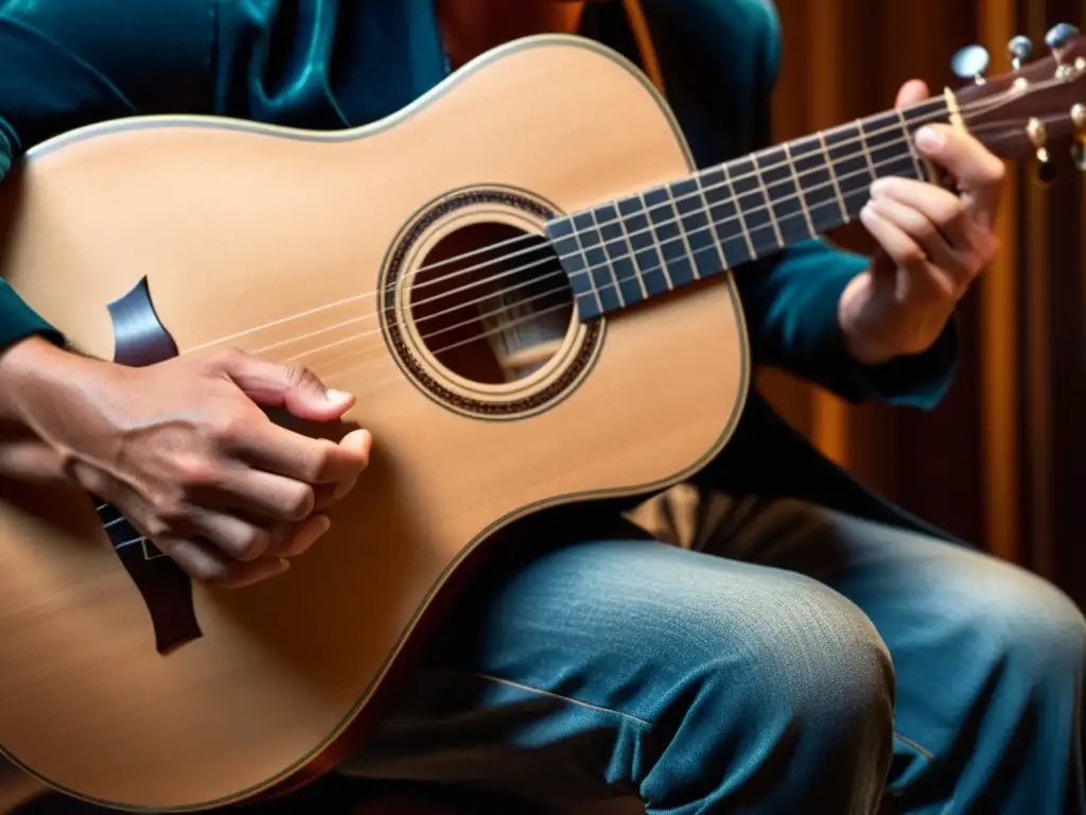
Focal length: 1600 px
| camera range to the guitar neck | 117 cm |
